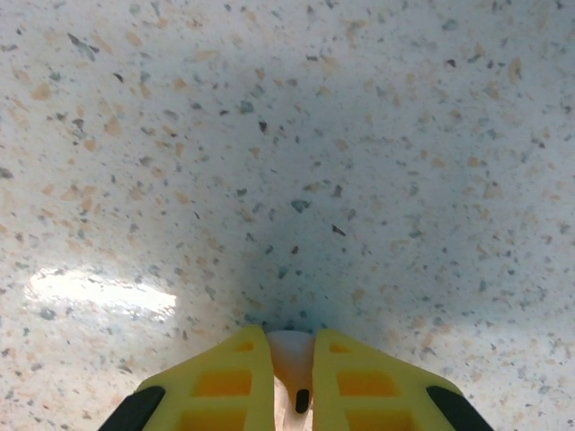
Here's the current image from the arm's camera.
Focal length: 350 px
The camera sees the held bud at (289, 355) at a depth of 8.9 cm.
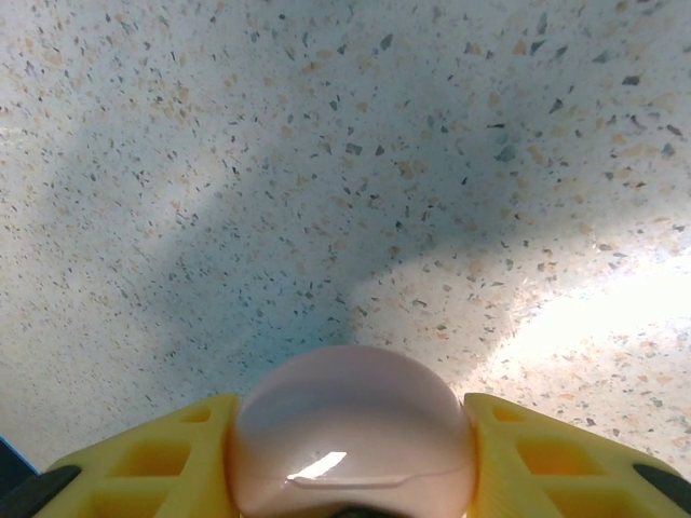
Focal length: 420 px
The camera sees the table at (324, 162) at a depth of 12.4 cm.
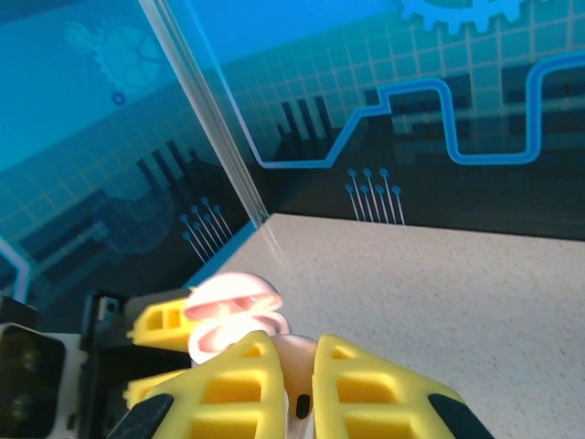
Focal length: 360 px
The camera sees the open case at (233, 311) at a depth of 17.2 cm.
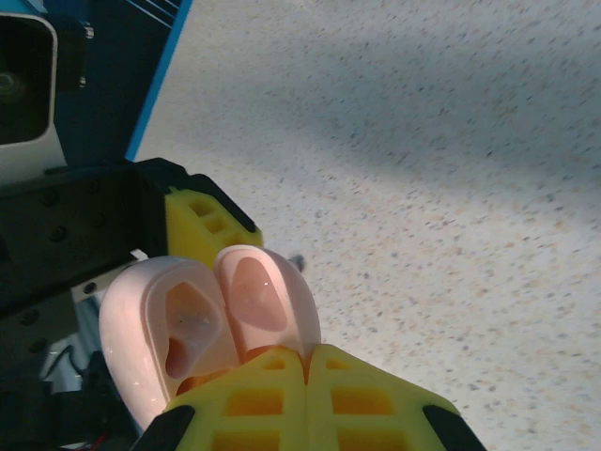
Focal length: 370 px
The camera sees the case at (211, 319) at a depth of 9.2 cm.
